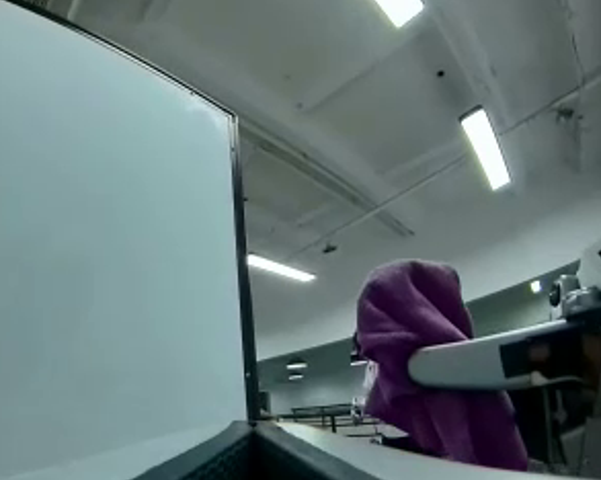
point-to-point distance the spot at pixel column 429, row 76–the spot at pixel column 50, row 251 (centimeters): 291.6
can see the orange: no
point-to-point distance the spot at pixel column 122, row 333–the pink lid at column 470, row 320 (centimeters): not in view
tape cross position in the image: not visible
